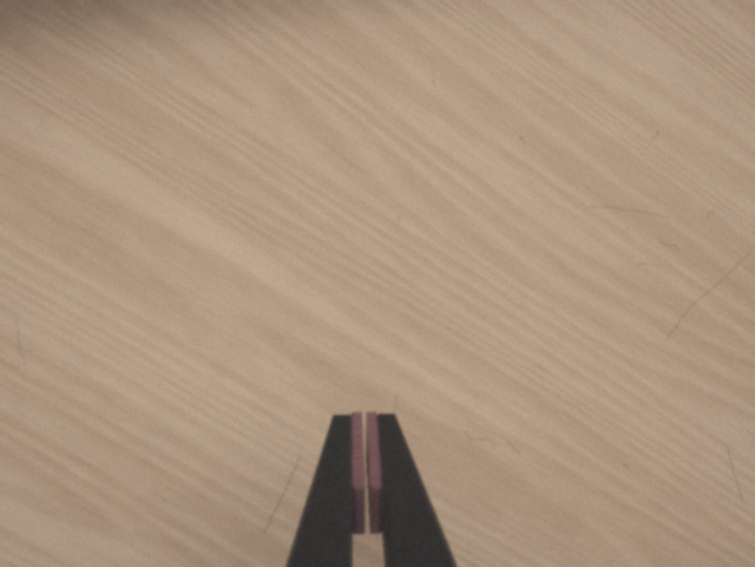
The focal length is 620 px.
Query: How far laterally do the gripper fingers have to travel to be aligned with the spot at (x=85, y=232)? A rough figure will do.
Result: 5 centimetres to the left
Query: Which way is the spot at (x=753, y=83) from the gripper, left or right?
Result: Right
Query: How far above or below the gripper's pointing line is the spot at (x=85, y=232) in the wrist camera image? A rough figure will do.
Result: 4 centimetres up
Query: Work out whether, in its camera frame, the gripper shifts up or down to point straight at the spot at (x=353, y=67).
Result: Up
